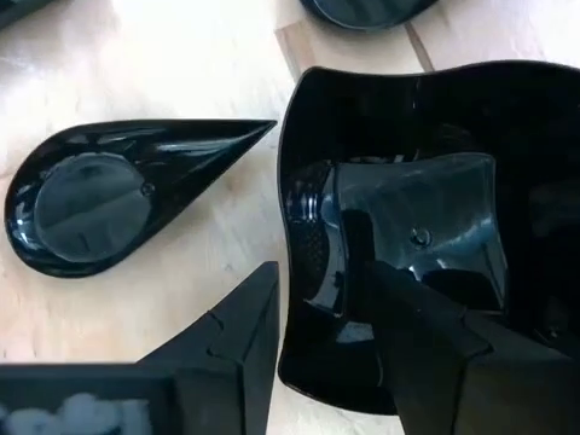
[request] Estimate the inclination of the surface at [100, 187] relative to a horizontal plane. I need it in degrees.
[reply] About 12 deg
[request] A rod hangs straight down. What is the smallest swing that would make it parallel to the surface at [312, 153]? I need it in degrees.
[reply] About 31 deg
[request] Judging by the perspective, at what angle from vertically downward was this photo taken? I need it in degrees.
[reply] About 7 deg
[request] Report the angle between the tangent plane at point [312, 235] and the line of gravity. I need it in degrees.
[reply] About 40 deg
